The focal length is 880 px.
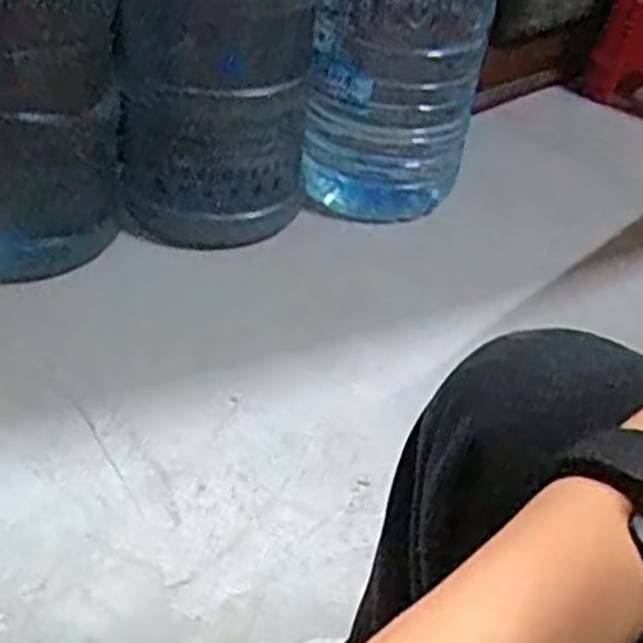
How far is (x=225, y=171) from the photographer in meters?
1.13

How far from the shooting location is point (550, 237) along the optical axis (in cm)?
149.2

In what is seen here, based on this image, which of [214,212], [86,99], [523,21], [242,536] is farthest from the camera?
[523,21]

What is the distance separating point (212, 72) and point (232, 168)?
0.432 feet

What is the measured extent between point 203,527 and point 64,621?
145 millimetres

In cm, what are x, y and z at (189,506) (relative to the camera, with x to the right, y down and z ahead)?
(-12.2, 17.1, 81.7)

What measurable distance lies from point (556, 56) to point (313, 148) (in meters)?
0.58

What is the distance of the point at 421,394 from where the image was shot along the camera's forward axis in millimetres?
957

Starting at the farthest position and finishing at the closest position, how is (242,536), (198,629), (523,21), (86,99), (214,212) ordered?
(523,21) → (214,212) → (86,99) → (242,536) → (198,629)

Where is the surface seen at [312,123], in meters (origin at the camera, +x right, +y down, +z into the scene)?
(-0.011, -0.257, 1.139)

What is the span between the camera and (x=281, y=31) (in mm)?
1036

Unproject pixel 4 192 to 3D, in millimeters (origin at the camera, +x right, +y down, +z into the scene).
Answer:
(-371, -151, 1034)

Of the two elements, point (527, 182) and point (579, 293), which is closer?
point (579, 293)

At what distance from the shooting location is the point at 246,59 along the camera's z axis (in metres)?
1.05

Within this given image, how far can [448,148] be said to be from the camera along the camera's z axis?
123.3 centimetres

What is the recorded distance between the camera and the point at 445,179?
126.9cm

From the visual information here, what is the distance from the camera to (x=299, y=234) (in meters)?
1.22

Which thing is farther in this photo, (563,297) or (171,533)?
(563,297)

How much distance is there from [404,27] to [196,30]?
248 millimetres

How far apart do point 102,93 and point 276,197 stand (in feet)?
0.87

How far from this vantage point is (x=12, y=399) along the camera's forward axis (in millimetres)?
918

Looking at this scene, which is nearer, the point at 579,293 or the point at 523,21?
the point at 579,293
